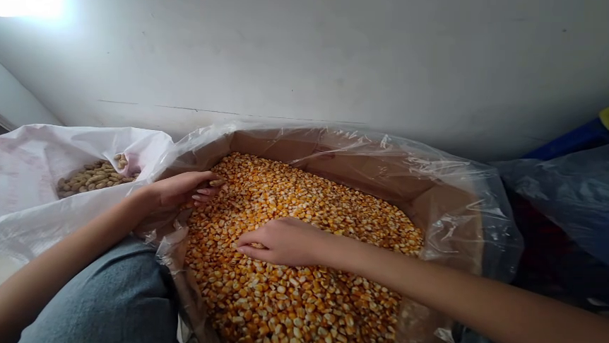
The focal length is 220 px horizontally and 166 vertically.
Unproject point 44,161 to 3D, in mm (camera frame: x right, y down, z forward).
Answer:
(-531, -24, 334)

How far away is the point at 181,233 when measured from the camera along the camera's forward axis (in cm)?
28.7

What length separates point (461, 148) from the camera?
1.758ft

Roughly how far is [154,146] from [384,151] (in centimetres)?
50.1

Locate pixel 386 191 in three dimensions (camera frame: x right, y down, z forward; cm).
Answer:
(16.5, 5.5, 55.4)

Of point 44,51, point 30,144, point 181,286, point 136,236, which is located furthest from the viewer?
point 30,144

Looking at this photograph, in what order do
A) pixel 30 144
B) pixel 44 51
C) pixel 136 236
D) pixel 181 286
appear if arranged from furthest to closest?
pixel 30 144 > pixel 44 51 > pixel 136 236 > pixel 181 286

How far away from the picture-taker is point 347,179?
1.870ft

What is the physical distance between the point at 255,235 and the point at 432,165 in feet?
1.098

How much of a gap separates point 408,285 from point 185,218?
0.299m

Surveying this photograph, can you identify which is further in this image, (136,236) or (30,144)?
(30,144)

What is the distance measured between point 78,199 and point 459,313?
1.392 feet

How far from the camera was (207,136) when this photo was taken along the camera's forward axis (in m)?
0.374

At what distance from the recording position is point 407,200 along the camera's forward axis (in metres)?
0.543

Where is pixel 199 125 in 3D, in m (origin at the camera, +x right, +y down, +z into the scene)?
(-0.247, -0.147, 0.482)

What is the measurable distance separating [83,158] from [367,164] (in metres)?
0.659

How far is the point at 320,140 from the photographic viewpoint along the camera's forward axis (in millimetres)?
484

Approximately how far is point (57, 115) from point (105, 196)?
0.510m

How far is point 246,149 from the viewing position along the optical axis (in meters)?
0.465

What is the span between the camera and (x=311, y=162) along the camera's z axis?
1.784 ft

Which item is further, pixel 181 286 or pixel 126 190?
pixel 126 190

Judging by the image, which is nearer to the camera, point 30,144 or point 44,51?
point 44,51

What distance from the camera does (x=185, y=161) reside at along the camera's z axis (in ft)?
1.099
